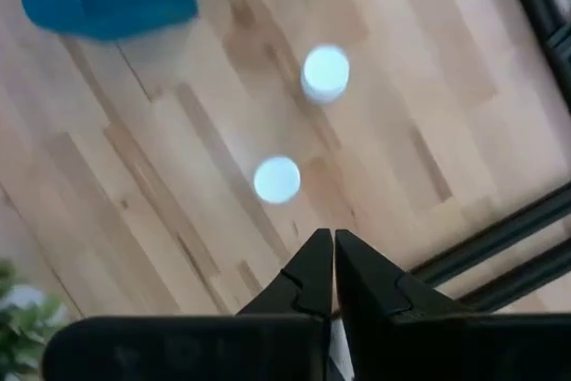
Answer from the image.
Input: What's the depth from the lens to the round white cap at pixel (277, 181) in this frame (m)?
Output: 0.276
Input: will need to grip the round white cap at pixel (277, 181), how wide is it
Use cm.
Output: 3.6
